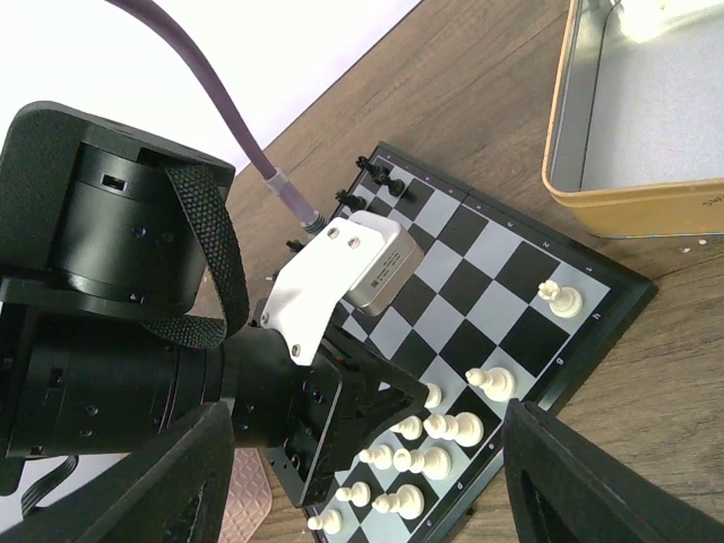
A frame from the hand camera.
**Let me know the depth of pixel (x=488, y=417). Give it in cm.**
26.3 cm

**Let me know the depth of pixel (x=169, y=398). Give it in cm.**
16.6 cm

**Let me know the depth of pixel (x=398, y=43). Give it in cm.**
50.1 cm

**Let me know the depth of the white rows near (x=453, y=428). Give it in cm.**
24.7 cm

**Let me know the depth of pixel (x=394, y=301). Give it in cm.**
35.0 cm

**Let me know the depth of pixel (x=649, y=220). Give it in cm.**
22.9 cm

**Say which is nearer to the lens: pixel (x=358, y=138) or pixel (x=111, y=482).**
Pixel (x=111, y=482)

